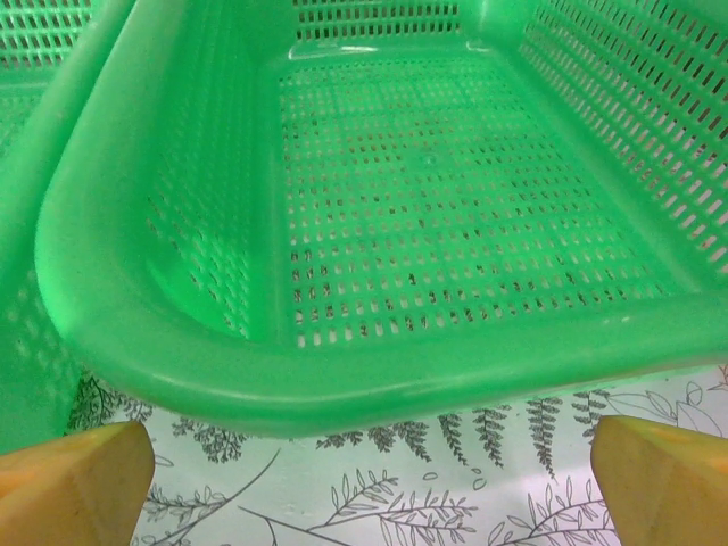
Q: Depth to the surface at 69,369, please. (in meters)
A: 0.157 meters.
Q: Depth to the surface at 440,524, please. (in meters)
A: 0.144 meters.
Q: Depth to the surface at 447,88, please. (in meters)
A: 0.325 meters.
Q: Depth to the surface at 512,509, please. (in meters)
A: 0.147 meters.
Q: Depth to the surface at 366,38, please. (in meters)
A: 0.358 meters.
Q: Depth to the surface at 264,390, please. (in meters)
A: 0.068 meters.
